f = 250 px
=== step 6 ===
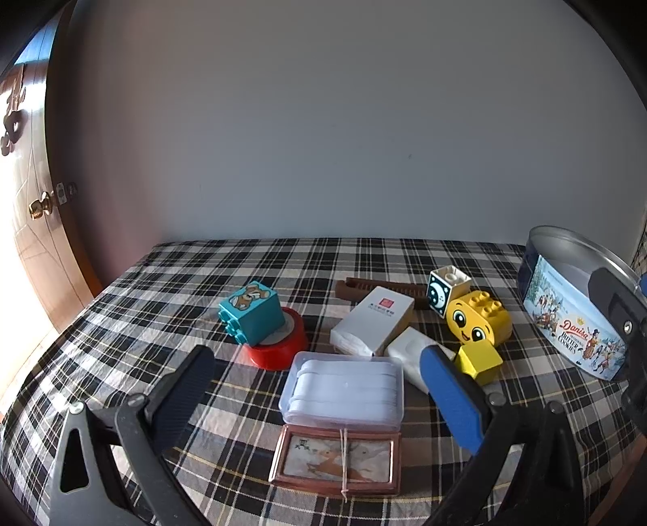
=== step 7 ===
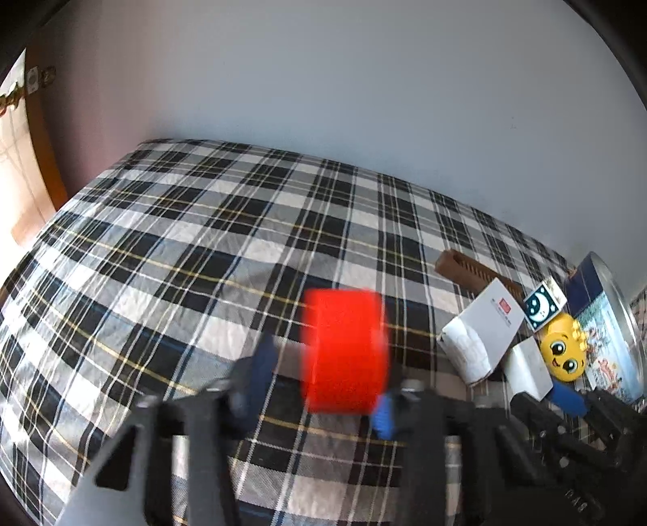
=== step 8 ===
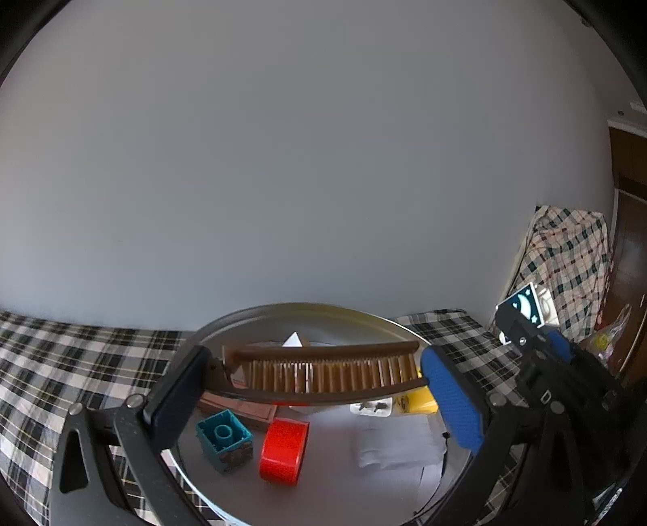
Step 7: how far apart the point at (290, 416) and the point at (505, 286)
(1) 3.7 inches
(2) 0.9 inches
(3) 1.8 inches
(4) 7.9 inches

(4)

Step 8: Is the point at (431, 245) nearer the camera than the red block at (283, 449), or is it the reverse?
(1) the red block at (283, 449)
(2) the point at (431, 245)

(1)

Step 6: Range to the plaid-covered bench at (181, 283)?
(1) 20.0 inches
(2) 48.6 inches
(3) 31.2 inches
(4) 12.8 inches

(4)

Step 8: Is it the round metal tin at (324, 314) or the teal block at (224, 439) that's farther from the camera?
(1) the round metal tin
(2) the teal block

(1)

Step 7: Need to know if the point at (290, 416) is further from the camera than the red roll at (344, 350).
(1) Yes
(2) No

(1)

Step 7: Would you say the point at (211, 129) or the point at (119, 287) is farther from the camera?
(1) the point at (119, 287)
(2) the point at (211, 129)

(2)

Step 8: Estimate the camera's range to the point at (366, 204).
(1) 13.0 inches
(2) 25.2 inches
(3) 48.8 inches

(1)

